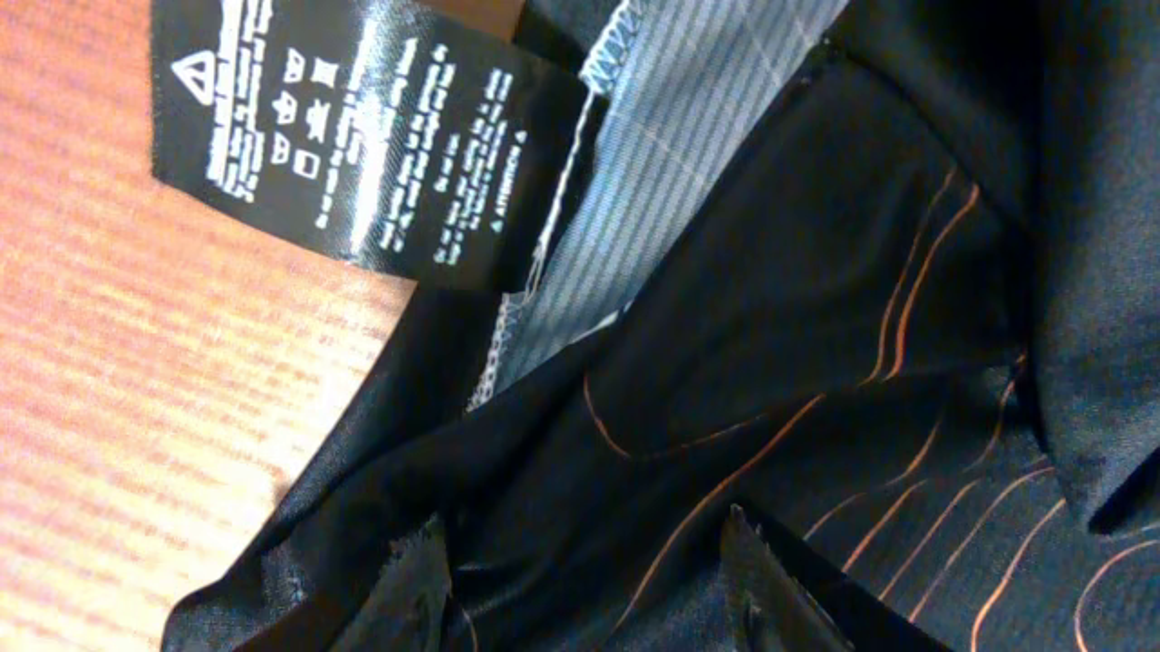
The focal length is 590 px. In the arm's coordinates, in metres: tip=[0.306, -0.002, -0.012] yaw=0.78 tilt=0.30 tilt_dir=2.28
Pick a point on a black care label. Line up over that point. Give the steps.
Black care label: at (354, 134)
Spot straight below the gripper: (578, 535)
Gap right in the picture: about -0.028 m
Gap up in the picture: about 0.060 m
Picture right, in the arm's axes = (cos(yaw), sin(yaw)) = (cos(0.78), sin(0.78)) = (0.711, 0.703)
Picture up, in the arm's axes = (-sin(yaw), cos(yaw)) = (-0.703, 0.711)
Move = gap right * picture right + gap up * picture up = -0.028 * (0.711, 0.703) + 0.060 * (-0.703, 0.711) = (-0.062, 0.023) m
New position = tip + move = (0.306, -0.002) + (-0.062, 0.023) = (0.244, 0.021) m
Length of the move = sqrt((-0.062)^2 + 0.023^2) = 0.066 m
Lined up before the move (within 0.02 m)? 0.066 >= 0.02, so no
